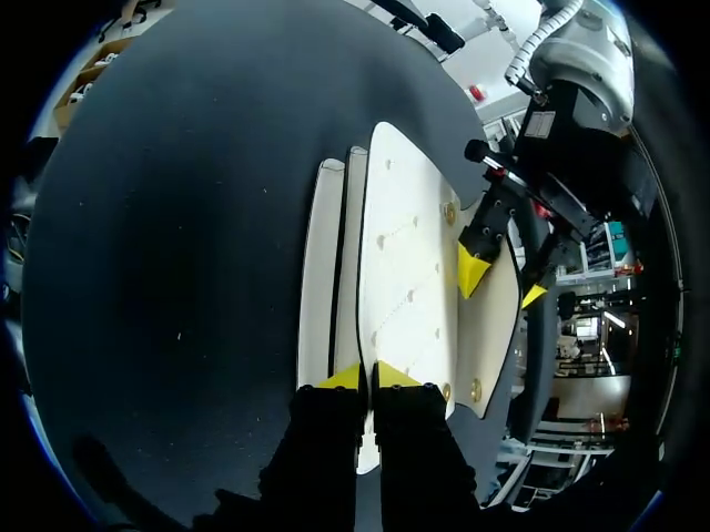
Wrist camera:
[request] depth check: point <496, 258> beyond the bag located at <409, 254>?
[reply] yes
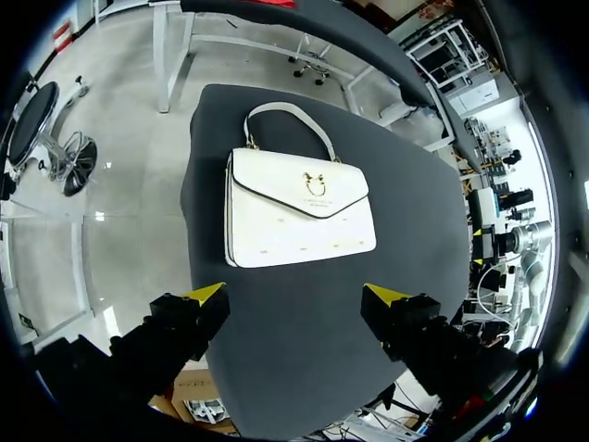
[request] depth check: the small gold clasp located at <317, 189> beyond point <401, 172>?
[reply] no
